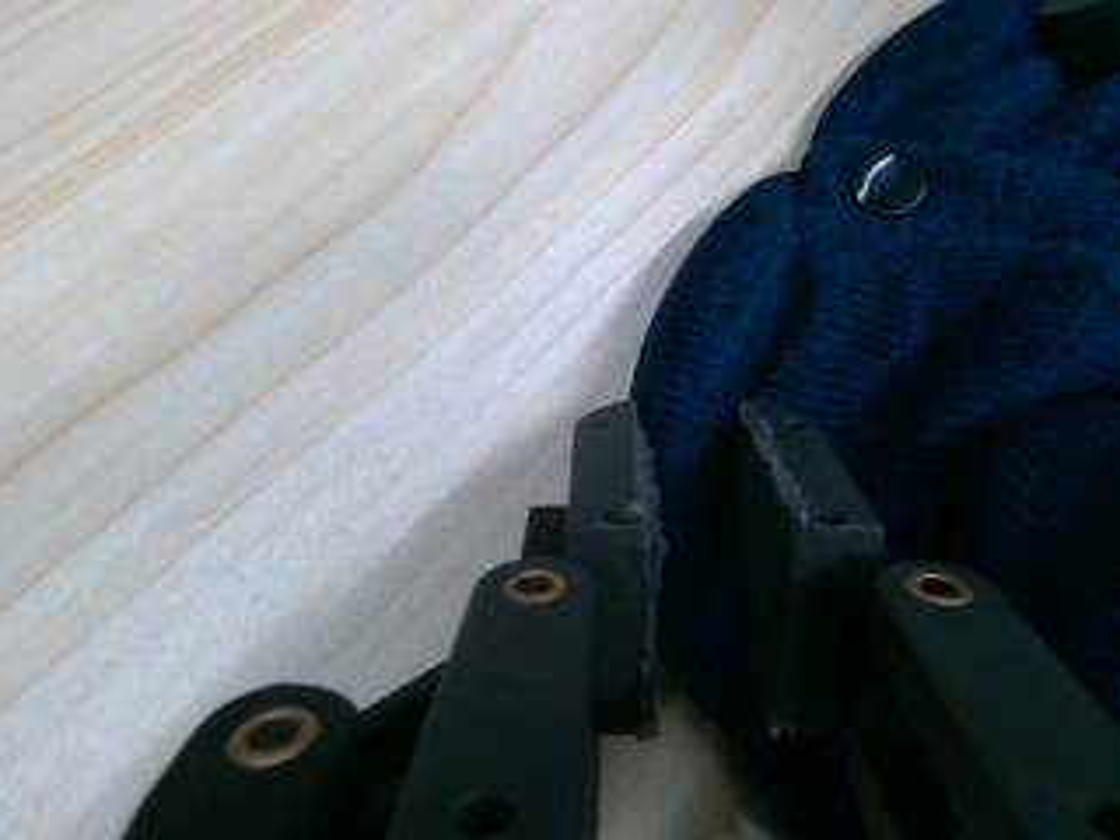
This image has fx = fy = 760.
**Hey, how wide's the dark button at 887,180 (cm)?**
1.1 cm

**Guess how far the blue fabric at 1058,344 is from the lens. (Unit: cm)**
9.4 cm

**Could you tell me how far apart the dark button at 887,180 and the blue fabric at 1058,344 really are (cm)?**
3.5 cm

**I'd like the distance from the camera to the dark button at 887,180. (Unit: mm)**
112 mm

